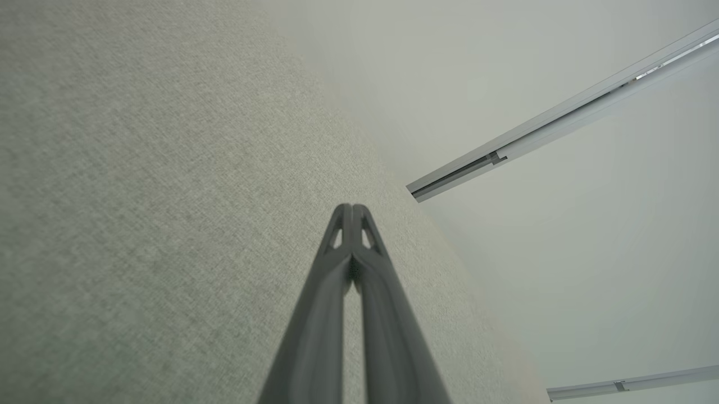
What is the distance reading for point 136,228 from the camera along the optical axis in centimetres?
12.7

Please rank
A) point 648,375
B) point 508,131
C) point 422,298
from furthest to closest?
point 648,375, point 508,131, point 422,298

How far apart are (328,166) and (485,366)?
31.3 centimetres

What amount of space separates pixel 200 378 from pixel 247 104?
0.187 metres

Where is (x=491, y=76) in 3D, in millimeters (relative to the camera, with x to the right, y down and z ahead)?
(284, -254, 588)

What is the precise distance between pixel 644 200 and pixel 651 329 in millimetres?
531

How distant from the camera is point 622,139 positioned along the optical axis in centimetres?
59.7

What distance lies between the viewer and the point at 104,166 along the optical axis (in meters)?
0.127

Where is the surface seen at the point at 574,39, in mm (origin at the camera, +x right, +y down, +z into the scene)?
(423, -303, 523)

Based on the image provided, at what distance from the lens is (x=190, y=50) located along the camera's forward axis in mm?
205

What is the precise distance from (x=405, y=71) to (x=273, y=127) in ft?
1.561

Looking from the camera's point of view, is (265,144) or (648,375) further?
(648,375)

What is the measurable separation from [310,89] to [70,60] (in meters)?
0.220

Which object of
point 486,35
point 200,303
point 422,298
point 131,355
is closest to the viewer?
point 131,355

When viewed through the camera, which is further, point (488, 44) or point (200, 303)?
point (488, 44)

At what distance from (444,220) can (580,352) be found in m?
0.765

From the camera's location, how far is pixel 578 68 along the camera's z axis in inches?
21.56

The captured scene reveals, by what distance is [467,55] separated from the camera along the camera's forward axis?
0.577m

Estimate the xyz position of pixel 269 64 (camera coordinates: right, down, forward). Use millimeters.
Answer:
(-92, -134, 284)

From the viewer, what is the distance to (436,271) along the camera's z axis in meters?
0.354

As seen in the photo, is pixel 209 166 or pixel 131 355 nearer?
pixel 131 355

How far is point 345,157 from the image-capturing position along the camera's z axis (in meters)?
0.308

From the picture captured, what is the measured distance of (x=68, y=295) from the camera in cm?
10.0
